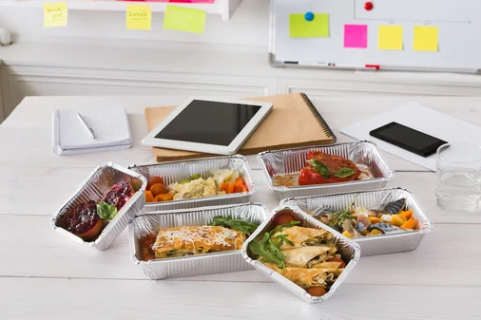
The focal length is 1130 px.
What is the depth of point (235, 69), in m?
2.46
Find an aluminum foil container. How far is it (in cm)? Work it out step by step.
Position in the image: (374, 203)
Edge pixels: (284, 199), (429, 232)
Size in pixels = √((429 − 284)² + (232 − 199)²) = 149 px
Actual size ≈ 19.2 cm
Distance = focal length × actual size ÷ size in pixels = 1130 × 19.2 ÷ 149 = 145.6 cm
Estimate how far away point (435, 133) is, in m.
1.78
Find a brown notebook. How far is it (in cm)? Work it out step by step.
Position in the image: (268, 133)
Edge pixels: (148, 129), (325, 122)
Size in pixels = √((325 − 148)² + (129 − 122)²) = 177 px
Actual size ≈ 27.9 cm
Distance = focal length × actual size ÷ size in pixels = 1130 × 27.9 ÷ 177 = 178.1 cm
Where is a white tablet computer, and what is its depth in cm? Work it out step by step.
Position in the image: (208, 125)
Edge pixels: (143, 140), (269, 111)
Size in pixels = √((269 − 143)² + (140 − 111)²) = 129 px
Actual size ≈ 20.4 cm
Distance = focal length × actual size ÷ size in pixels = 1130 × 20.4 ÷ 129 = 178.7 cm
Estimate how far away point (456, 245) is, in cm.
147.9
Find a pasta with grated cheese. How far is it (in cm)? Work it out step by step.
Position in the image: (196, 240)
Edge pixels: (152, 245), (246, 236)
Size in pixels = √((246 − 152)² + (245 − 236)²) = 94 px
Actual size ≈ 12.0 cm
Distance = focal length × actual size ÷ size in pixels = 1130 × 12.0 ÷ 94 = 144.3 cm
